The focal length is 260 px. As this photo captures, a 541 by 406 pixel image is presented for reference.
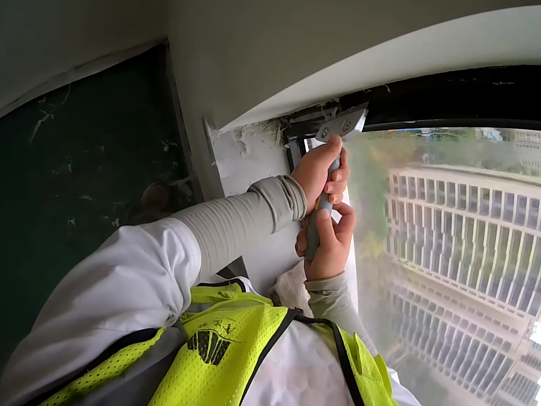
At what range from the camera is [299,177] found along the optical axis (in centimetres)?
31.8

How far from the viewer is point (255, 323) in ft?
0.656

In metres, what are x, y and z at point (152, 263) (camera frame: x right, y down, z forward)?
(-0.102, 0.051, 0.199)

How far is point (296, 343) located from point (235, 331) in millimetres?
73

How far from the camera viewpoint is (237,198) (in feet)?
0.961

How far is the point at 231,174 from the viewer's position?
497 millimetres

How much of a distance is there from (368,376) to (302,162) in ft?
0.866

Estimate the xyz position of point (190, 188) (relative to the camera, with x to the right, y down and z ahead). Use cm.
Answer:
(-34.7, -6.7, 107.0)

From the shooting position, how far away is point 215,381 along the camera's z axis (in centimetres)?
13.2

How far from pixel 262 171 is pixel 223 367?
413 mm

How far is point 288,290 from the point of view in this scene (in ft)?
1.636

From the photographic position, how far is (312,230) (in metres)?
0.351

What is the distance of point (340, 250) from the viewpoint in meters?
0.325

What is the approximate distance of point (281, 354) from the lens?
0.194 metres

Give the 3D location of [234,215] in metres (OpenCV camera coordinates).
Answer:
(-0.039, 0.013, 0.276)

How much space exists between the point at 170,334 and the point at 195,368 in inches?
1.46
